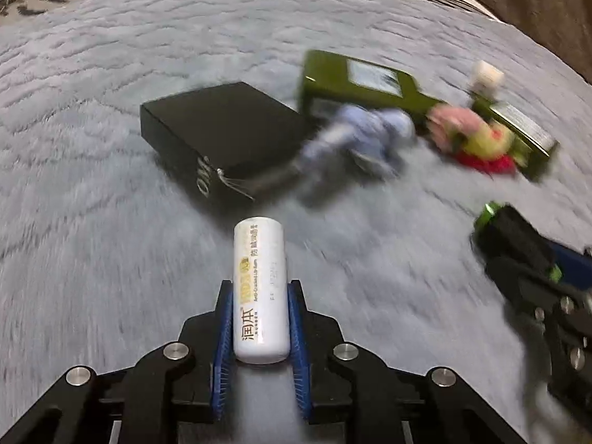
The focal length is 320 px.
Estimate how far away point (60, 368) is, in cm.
9.5
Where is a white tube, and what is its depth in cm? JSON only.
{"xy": [260, 298], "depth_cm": 10.5}
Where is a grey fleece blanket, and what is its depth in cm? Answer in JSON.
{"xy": [19, 239], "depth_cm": 12.9}
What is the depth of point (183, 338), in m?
0.087
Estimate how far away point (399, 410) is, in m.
0.055
